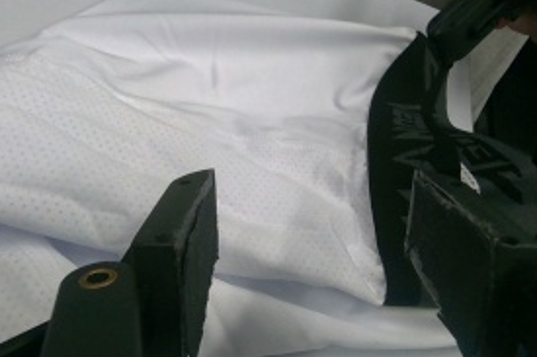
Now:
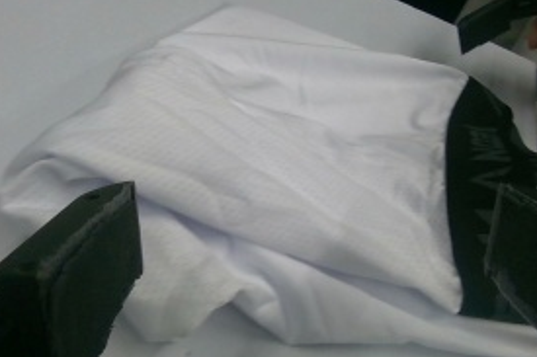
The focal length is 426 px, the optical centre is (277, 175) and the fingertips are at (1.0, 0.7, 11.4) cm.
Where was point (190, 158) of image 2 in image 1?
[56, 172]
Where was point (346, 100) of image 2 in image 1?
[265, 78]
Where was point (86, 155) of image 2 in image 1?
out of view
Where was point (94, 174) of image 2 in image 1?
out of view
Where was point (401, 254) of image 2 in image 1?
[317, 249]
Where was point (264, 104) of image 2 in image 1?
[162, 94]
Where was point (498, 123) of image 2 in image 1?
[424, 99]
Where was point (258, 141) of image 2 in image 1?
[149, 140]
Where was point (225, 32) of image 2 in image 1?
[122, 10]
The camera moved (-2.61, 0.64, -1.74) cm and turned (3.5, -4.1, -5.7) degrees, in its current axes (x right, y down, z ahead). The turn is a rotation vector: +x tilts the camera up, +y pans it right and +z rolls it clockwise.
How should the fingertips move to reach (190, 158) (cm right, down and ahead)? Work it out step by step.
Match in image 1: (56, 172)
Lens distortion: small
With the camera's turn undone = (56, 172) rotated by (-3.5, 4.1, 5.7) degrees = (93, 178)
Parallax in x = 93 − 190 = -97 px
Pixels from centre = 93 − 277 = -184 px
Depth = (focal length × move right − pixels from centre × move ahead) ÷ parallax = (426 × (-2.61) − (-184) × (-1.74)) ÷ (-97) = (-1111.86 − 320.16) ÷ (-97) = -1432.02 ÷ (-97) = 14.8 cm
Right of the camera = (x − centre x) × depth ÷ focal length = (190 − 277) × 14.8 ÷ 426 = -3.0 cm
Down from the camera = (y − centre y) × depth ÷ focal length = (158 − 175) × 14.8 ÷ 426 = -0.6 cm
Offset = (right, down, depth) − fingertips = (-3.0, -0.6, 14.8) − (1.0, 0.7, 11.4) = (-4.0, -1.3, 3.4) cm
Between the fingers? no
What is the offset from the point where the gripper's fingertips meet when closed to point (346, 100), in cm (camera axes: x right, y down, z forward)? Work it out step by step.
Match in image 1: (265, 78)
Lens distortion: small
With the camera's turn undone = (265, 78) rotated by (-3.5, 4.1, 5.7) degrees = (304, 106)
Parallax in x = 304 − 346 = -42 px
Pixels from centre = 304 − 277 = 27 px
Depth = (focal length × move right − pixels from centre × move ahead) ÷ parallax = (426 × (-2.61) − 27 × (-1.74)) ÷ (-42) = (-1111.86 − (-46.98)) ÷ (-42) = -1064.88 ÷ (-42) = 25.4 cm
Right of the camera = (x − centre x) × depth ÷ focal length = (346 − 277) × 25.4 ÷ 426 = 4.1 cm
Down from the camera = (y − centre y) × depth ÷ focal length = (100 − 175) × 25.4 ÷ 426 = -4.5 cm
Offset = (right, down, depth) − fingertips = (4.1, -4.5, 25.4) − (1.0, 0.7, 11.4) = (3.1, -5.2, 14.0) cm
Between the fingers? no
